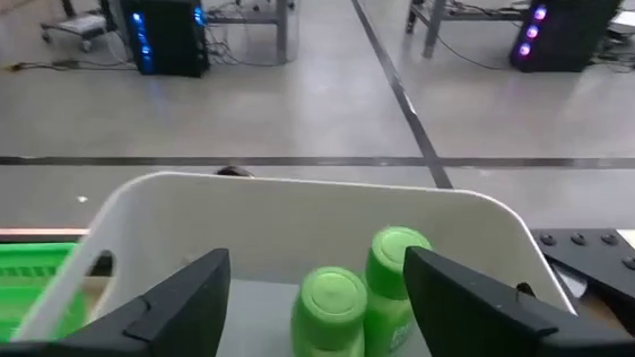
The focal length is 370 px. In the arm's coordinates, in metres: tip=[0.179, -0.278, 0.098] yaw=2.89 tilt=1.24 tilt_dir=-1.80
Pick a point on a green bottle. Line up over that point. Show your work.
Green bottle: pixel (330, 305)
Where the gripper would land: (323, 292)
Gap right in the picture: about 0.002 m
Gap up in the picture: about -0.005 m
Picture right, in the arm's axes = (cos(yaw), sin(yaw)) = (cos(2.89), sin(2.89)) = (-0.969, 0.249)
Picture up, in the arm's axes = (-sin(yaw), cos(yaw)) = (-0.249, -0.969)
Move = gap right * picture right + gap up * picture up = 0.002 * (-0.969, 0.249) + (-0.005) * (-0.249, -0.969) = (-0.001, 0.005) m
Goal = tip + move = (0.179, -0.278) + (-0.001, 0.005) = (0.178, -0.273) m
Distance to move = sqrt((-0.001)^2 + 0.005^2) = 0.005 m
Lined up before moving (within 0.02 m)? 0.005 < 0.02, so yes
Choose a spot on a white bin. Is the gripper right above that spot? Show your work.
White bin: pixel (293, 226)
Where the gripper would land: (323, 292)
Gap right in the picture: about -0.011 m
Gap up in the picture: about 0.076 m
Picture right, in the arm's axes = (cos(yaw), sin(yaw)) = (cos(2.89), sin(2.89)) = (-0.969, 0.249)
Picture up, in the arm's axes = (-sin(yaw), cos(yaw)) = (-0.249, -0.969)
Move = gap right * picture right + gap up * picture up = -0.011 * (-0.969, 0.249) + 0.076 * (-0.249, -0.969) = (-0.008, -0.076) m
Goal = tip + move = (0.179, -0.278) + (-0.008, -0.076) = (0.171, -0.354) m
Distance to move = sqrt((-0.008)^2 + (-0.076)^2) = 0.076 m
Lined up (within 0.02 m)? 0.076 >= 0.02, so no
